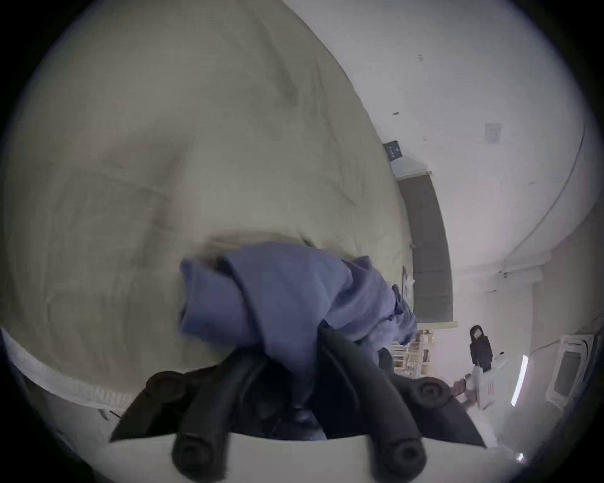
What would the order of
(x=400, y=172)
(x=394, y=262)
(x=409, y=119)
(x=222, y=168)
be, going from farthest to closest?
(x=400, y=172)
(x=409, y=119)
(x=394, y=262)
(x=222, y=168)

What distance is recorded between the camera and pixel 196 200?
83mm

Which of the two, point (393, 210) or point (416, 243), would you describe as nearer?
point (393, 210)

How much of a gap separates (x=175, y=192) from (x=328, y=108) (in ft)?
1.033

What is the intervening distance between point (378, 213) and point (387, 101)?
92.2cm

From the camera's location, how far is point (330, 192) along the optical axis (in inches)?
8.42

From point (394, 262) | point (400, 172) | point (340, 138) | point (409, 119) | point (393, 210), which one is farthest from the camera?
point (400, 172)

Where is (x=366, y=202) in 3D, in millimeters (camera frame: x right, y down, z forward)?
(138, -85, 360)

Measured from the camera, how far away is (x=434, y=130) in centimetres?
86.1

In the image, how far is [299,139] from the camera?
171 mm

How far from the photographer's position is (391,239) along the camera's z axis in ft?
1.875

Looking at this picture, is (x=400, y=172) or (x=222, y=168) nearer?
(x=222, y=168)

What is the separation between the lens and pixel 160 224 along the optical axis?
0.067 meters

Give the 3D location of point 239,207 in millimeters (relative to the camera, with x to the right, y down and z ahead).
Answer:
(-39, -22, 105)

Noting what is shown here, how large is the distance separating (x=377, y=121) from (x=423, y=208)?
0.702m

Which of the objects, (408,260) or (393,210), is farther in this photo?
(408,260)

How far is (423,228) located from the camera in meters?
1.063

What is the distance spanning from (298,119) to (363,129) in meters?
0.464

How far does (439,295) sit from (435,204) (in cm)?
66.2

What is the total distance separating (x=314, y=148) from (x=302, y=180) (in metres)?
0.062

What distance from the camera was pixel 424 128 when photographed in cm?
88.3

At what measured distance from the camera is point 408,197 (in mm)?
1208

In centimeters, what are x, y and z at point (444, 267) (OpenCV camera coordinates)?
(90.6, 15.8, 89.5)
